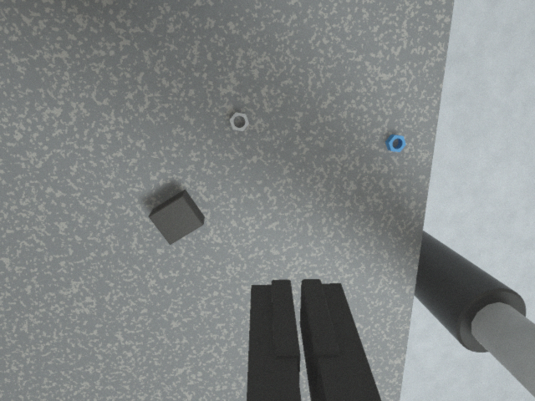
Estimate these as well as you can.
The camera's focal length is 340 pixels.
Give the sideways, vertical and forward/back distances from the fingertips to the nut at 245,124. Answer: left 1.0 in, up 0.5 in and forward 9.1 in
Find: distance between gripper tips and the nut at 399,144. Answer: 11.1 in
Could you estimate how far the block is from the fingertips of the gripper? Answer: 9.0 in
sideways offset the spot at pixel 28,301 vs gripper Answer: left 9.8 in
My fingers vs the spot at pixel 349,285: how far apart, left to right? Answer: right 3.5 in
